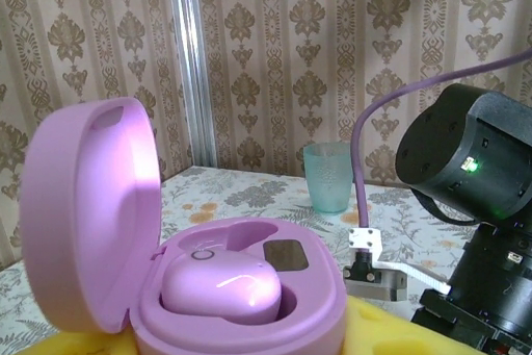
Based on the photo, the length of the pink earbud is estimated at 2 cm.
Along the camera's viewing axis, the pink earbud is 7 cm out.
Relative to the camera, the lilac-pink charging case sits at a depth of 8 cm.
